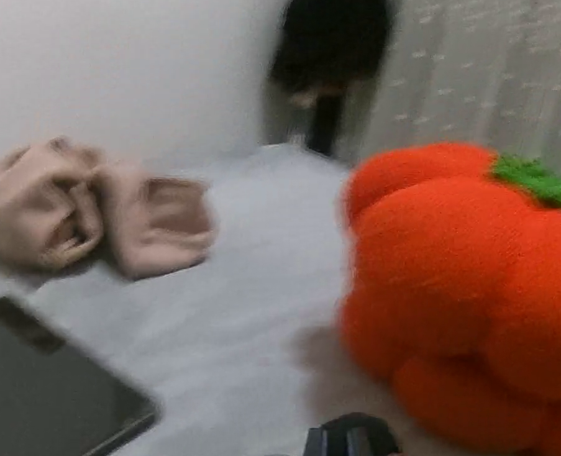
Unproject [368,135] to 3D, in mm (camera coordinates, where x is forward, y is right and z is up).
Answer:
(2441, 454, 509)

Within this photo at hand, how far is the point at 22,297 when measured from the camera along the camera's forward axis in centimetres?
44.2

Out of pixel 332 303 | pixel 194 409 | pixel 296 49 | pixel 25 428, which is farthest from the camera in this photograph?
pixel 296 49

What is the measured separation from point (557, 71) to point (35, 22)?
7.116ft

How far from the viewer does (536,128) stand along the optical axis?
1955 millimetres

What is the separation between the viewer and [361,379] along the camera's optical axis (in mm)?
418

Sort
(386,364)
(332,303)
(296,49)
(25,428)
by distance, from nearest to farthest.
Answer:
(25,428), (386,364), (332,303), (296,49)

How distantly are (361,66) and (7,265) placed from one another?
2.113 meters

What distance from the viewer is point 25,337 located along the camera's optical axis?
1.224ft

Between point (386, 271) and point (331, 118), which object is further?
point (331, 118)

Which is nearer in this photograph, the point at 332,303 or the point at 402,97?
the point at 332,303

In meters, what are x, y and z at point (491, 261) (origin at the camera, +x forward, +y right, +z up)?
(0.272, 0.132, -0.017)

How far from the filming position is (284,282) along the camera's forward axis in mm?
598

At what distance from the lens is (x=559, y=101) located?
1.879 m

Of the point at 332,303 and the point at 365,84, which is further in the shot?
the point at 365,84

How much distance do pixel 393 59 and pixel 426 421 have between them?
7.496ft

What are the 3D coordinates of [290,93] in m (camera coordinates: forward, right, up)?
(2.410, 0.038, 0.721)

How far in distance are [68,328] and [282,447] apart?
23.7 centimetres

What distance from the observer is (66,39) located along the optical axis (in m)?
1.423

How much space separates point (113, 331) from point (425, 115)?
2.155 metres

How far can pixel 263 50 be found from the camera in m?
2.311

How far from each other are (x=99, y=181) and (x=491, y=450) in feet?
1.734

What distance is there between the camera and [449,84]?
7.167 feet
